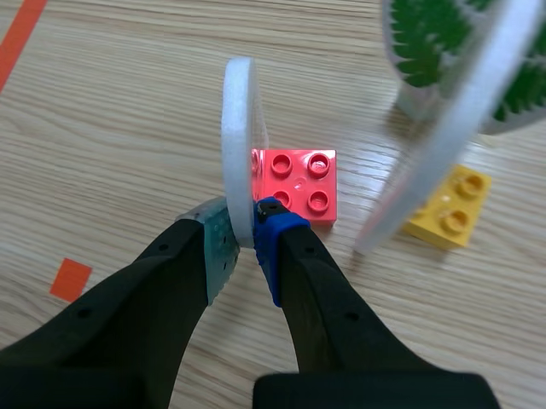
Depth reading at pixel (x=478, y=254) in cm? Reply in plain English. Pixel (x=478, y=254) sits about 14.8 cm away.
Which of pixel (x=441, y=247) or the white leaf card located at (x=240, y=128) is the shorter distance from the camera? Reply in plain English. The white leaf card located at (x=240, y=128) is nearer the lens.
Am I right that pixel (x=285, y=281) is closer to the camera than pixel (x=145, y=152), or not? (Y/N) Y.
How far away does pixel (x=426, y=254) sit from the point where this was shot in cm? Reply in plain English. 15.2 cm.
